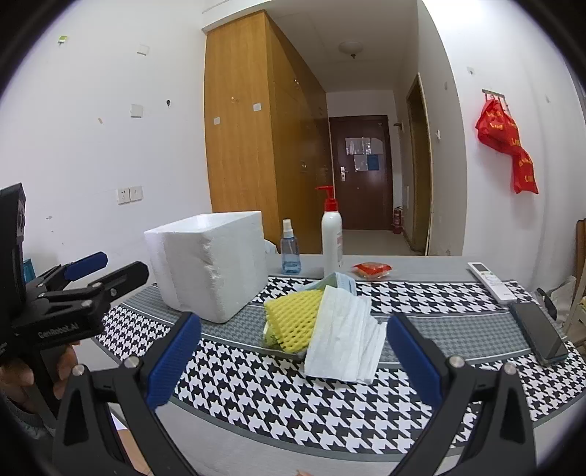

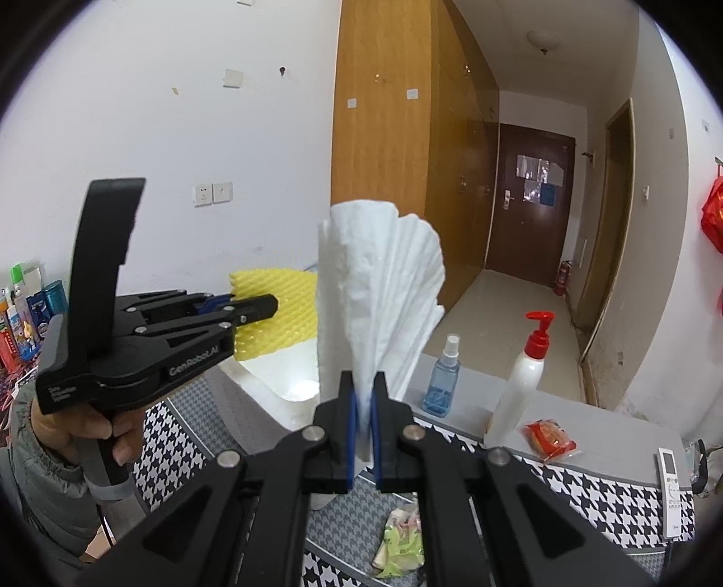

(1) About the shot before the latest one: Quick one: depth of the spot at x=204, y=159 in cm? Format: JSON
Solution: {"value_cm": 159.4}
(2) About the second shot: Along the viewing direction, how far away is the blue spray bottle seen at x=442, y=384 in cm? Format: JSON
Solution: {"value_cm": 36.2}
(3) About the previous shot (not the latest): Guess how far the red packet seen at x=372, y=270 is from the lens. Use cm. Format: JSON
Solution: {"value_cm": 45.7}
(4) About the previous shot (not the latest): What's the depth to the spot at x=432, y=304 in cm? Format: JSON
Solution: {"value_cm": 33.9}
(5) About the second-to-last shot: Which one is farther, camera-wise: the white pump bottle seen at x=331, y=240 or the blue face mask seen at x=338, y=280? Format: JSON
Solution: {"value": "white pump bottle"}
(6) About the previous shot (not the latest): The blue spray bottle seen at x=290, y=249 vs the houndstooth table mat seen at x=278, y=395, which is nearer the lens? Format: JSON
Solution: {"value": "houndstooth table mat"}
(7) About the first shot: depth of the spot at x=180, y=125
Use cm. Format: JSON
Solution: {"value_cm": 128.7}
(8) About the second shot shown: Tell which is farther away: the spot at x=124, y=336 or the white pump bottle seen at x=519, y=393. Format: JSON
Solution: {"value": "white pump bottle seen at x=519, y=393"}
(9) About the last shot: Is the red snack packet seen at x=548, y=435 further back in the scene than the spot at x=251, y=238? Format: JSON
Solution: {"value": false}
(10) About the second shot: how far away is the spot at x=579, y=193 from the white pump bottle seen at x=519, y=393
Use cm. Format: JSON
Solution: {"value_cm": 364.5}
